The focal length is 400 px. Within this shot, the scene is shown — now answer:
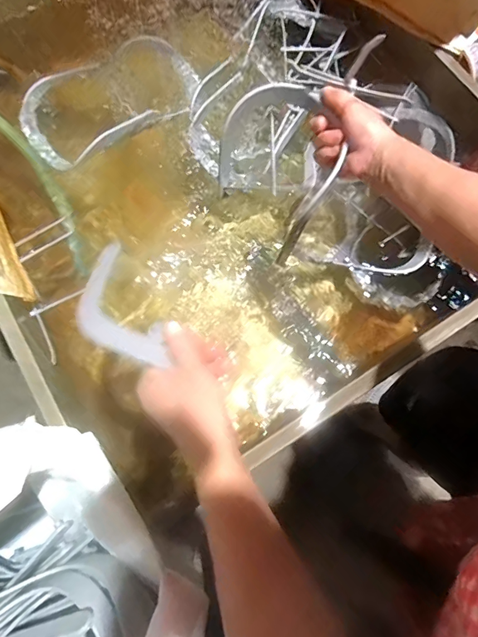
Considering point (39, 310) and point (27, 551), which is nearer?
point (39, 310)

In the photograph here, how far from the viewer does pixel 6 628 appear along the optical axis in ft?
1.403

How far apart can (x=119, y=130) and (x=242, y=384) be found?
0.482 meters

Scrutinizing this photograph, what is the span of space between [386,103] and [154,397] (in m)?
0.724

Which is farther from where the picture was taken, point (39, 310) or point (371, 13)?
point (371, 13)

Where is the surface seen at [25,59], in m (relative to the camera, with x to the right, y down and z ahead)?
(-0.414, -0.504, 0.785)

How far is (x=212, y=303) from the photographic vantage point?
2.008 ft

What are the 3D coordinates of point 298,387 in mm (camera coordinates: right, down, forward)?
(86, 100, 584)

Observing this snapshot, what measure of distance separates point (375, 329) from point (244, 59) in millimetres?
549

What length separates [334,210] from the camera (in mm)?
713

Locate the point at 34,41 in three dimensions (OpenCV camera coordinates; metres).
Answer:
(-0.393, -0.534, 0.778)

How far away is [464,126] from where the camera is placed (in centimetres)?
70.5

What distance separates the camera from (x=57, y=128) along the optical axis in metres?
0.690

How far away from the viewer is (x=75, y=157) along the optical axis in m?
0.697

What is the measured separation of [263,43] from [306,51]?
8.1cm

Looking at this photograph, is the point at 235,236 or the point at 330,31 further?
the point at 330,31

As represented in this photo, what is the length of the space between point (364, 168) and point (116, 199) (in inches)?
21.50

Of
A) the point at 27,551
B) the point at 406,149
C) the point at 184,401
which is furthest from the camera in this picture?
the point at 27,551

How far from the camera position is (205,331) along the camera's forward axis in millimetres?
599

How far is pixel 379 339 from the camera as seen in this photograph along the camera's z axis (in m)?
0.712

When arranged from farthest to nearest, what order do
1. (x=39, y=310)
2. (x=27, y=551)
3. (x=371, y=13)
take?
(x=371, y=13) → (x=27, y=551) → (x=39, y=310)

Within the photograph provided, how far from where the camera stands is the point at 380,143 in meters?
0.428

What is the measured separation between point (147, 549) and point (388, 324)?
1.869ft
